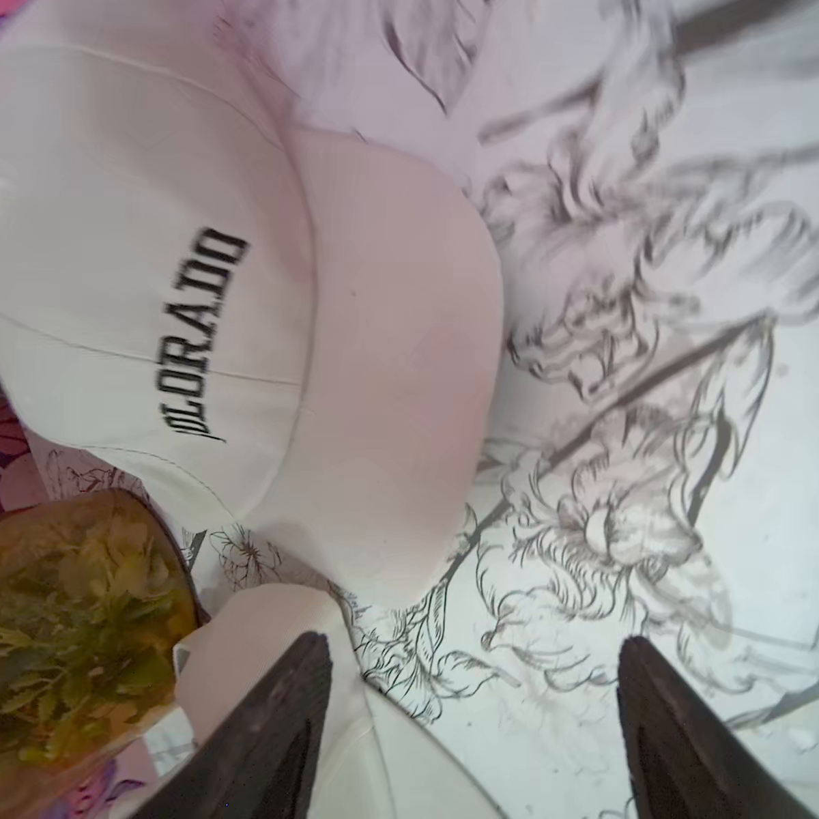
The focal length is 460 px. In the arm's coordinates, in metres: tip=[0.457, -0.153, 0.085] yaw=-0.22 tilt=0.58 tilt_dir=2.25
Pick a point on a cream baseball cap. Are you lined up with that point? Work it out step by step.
Cream baseball cap: pixel (235, 282)
Spot straight below the gripper: (572, 531)
Offset right in the picture ≈ -0.106 m
Offset up in the picture ≈ 0.081 m
Picture right, in the arm's axes = (cos(yaw), sin(yaw)) = (cos(-0.22), sin(-0.22)) = (0.976, -0.218)
Picture up, in the arm's axes = (-sin(yaw), cos(yaw)) = (0.218, 0.976)
Move = offset right · picture right + offset up · picture up = -0.106 · (0.976, -0.218) + 0.081 · (0.218, 0.976) = (-0.086, 0.102) m
Target = tip + move = (0.457, -0.153) + (-0.086, 0.102) = (0.371, -0.051) m
Length of the move = √((-0.086)² + 0.102²) = 0.133 m
Lined up (within 0.02 m)? 0.133 ≥ 0.02, so no
